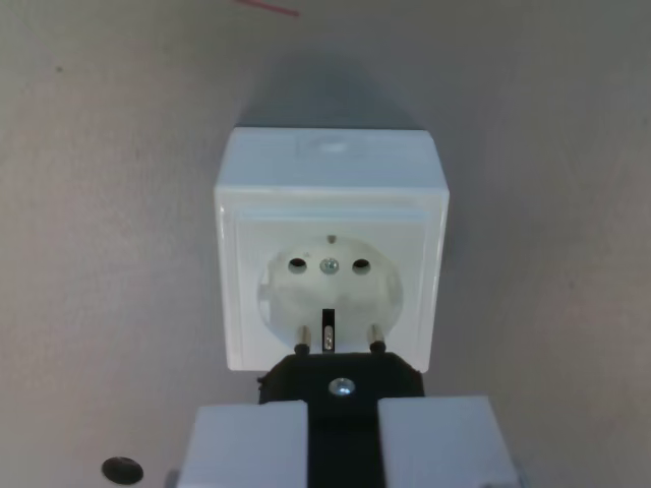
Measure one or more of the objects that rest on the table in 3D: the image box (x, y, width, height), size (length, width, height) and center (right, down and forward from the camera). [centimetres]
white power socket: [215, 128, 234, 243]; [5.9, 5.8, 5.0]; [0.1, -0.1, 18.9] cm

